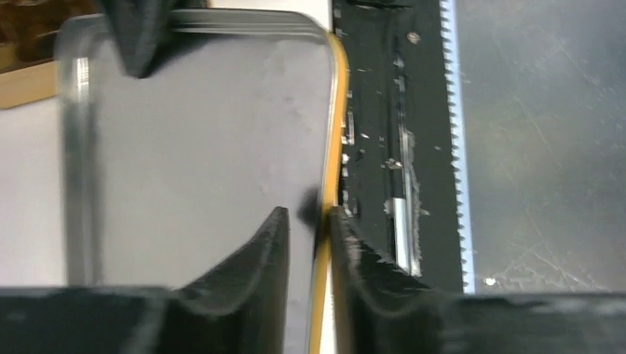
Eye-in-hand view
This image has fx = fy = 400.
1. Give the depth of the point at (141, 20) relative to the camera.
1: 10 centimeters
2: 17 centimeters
2
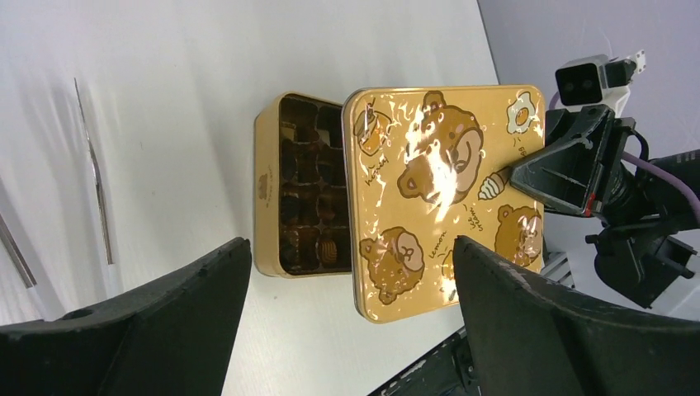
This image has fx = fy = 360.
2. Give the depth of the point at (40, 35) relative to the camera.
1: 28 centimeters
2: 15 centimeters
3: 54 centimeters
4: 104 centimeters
1
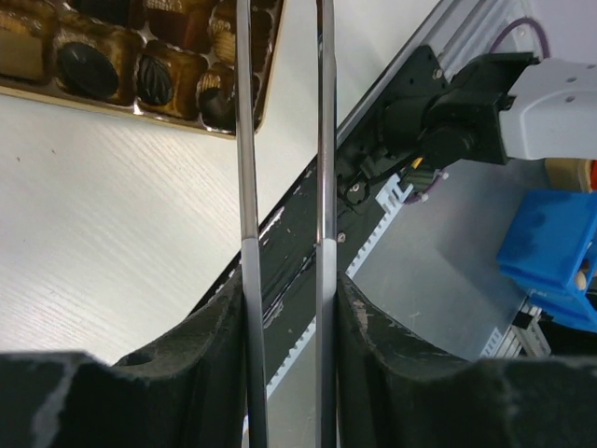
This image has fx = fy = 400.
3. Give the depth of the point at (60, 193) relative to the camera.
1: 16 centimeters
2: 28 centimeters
2
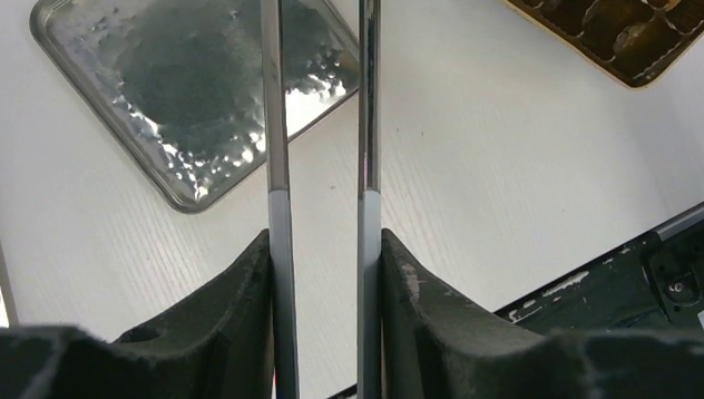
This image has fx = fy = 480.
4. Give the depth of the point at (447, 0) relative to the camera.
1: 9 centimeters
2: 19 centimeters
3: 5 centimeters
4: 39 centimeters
4
